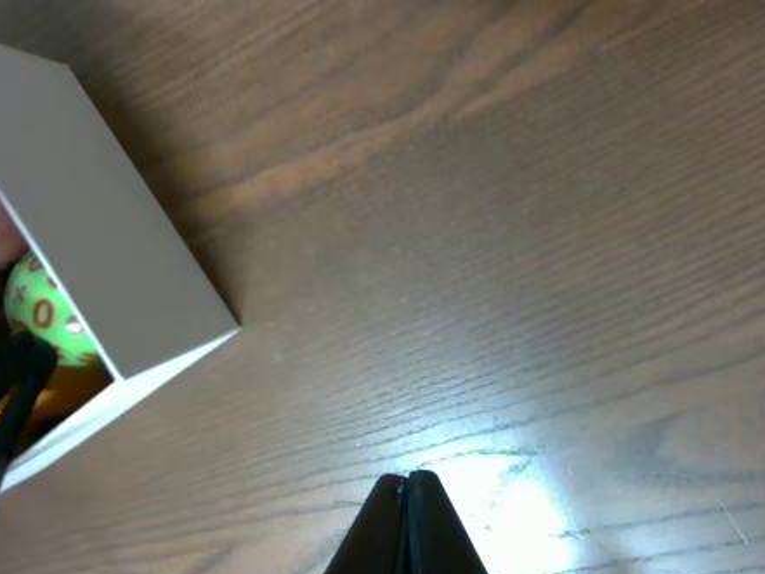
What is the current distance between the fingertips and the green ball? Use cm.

24.6 cm

